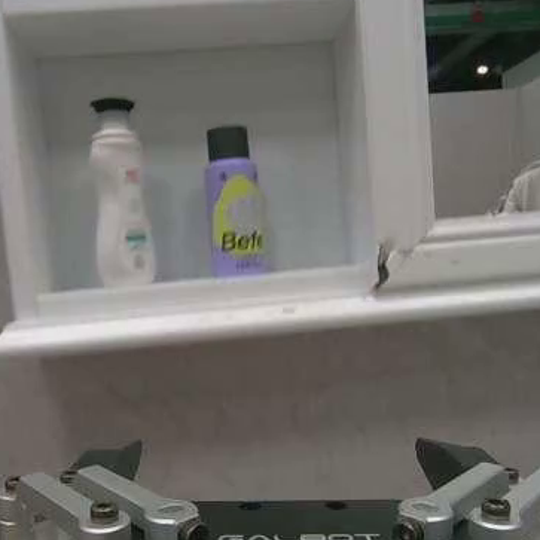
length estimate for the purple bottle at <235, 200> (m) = 0.118
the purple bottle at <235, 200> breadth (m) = 0.044
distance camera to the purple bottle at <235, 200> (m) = 0.468
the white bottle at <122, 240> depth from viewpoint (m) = 0.458
